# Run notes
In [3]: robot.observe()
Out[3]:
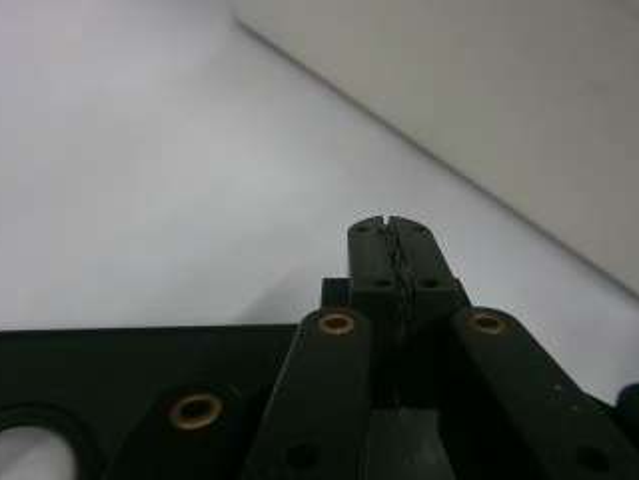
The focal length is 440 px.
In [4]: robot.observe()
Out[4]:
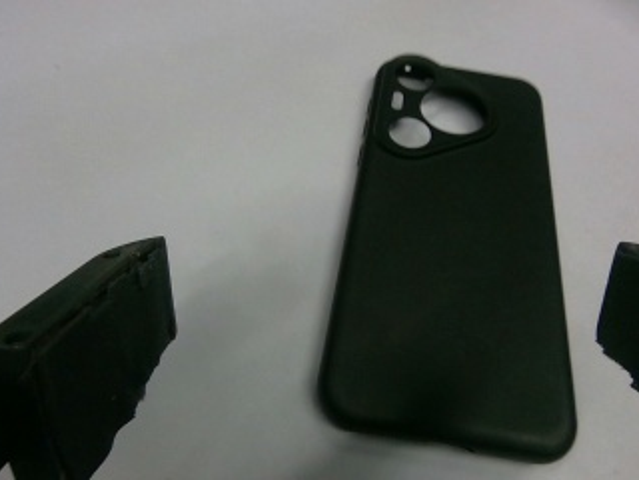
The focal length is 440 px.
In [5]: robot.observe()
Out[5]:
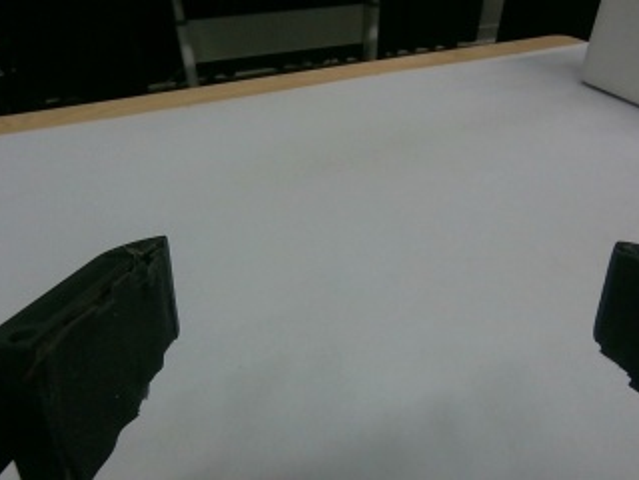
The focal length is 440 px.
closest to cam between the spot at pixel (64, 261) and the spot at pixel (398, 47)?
spot at pixel (64, 261)
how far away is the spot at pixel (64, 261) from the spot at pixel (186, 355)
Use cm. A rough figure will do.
10
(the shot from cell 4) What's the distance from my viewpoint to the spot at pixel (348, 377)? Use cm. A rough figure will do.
13
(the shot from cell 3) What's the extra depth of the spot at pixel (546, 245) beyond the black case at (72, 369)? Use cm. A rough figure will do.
6
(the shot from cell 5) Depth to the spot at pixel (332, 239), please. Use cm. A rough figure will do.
25
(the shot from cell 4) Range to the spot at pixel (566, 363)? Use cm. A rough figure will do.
13
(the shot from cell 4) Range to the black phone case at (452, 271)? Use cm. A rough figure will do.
15
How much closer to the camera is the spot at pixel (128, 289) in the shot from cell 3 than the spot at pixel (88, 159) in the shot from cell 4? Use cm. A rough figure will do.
3
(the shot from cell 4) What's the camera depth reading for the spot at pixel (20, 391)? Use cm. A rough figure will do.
6
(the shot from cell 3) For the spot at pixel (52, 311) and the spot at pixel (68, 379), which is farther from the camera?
spot at pixel (52, 311)
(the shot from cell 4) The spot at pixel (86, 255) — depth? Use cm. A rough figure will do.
16
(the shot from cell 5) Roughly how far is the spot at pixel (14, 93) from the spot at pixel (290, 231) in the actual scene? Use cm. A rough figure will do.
160
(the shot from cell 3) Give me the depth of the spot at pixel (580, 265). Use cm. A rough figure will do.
17
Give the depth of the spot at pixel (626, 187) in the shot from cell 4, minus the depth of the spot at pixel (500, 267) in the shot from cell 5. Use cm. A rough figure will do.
-5
